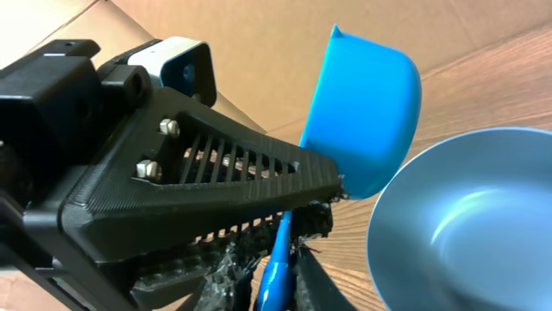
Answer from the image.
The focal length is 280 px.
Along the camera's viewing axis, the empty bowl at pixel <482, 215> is 25 centimeters out.
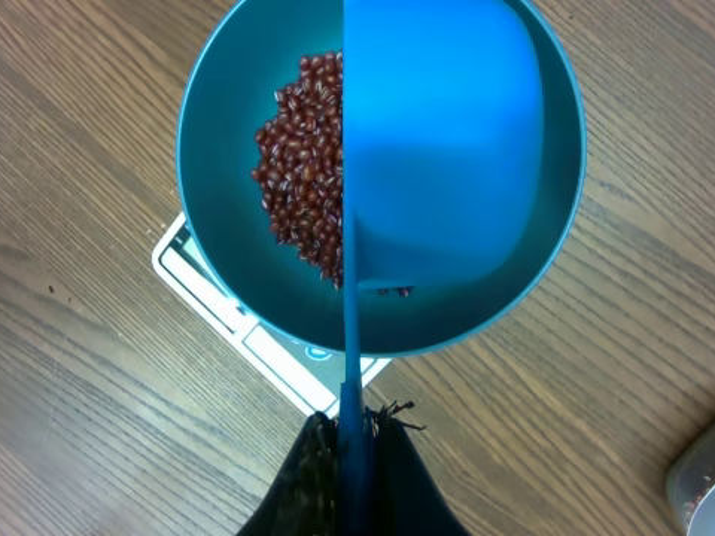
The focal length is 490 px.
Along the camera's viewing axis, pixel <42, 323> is 33 centimeters out.
